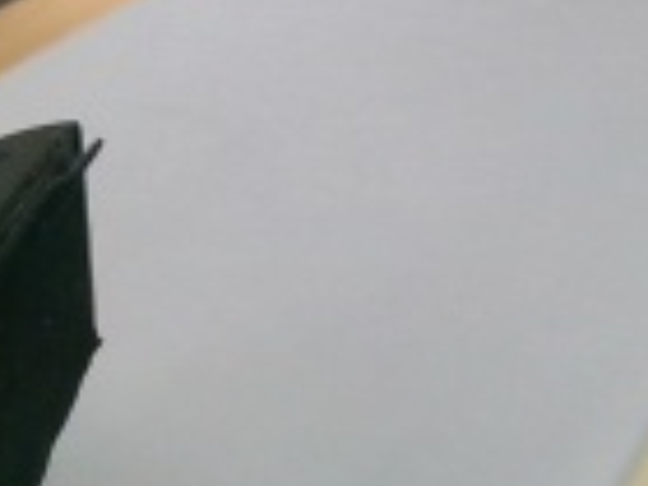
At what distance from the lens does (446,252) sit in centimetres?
36.5

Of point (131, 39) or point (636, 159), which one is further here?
point (131, 39)

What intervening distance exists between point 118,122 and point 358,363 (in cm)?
18.0

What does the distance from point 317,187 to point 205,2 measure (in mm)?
160

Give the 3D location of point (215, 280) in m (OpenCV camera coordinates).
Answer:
(-0.040, 0.013, 0.374)

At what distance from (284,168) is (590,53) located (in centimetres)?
14.1

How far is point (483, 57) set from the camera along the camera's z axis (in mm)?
437

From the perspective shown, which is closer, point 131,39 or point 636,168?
point 636,168

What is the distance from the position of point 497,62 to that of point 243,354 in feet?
0.581

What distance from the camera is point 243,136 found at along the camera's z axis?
429mm

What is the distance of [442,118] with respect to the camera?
0.415 m

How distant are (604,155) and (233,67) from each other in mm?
176

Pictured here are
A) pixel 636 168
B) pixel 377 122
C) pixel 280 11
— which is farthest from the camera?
pixel 280 11

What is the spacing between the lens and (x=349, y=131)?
16.47 inches

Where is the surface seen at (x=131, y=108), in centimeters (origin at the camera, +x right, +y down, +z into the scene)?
(-8.7, -6.2, 45.4)

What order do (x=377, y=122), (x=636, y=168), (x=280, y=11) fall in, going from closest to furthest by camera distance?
(x=636, y=168) → (x=377, y=122) → (x=280, y=11)

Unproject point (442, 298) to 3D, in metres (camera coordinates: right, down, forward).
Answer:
(0.041, 0.018, 0.351)

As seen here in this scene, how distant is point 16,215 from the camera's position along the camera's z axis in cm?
8.1

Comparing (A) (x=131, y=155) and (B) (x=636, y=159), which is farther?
(A) (x=131, y=155)

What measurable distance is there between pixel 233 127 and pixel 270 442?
0.158 metres

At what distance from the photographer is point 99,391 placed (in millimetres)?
348

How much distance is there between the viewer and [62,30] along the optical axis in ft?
1.777

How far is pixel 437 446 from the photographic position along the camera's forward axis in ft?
1.022
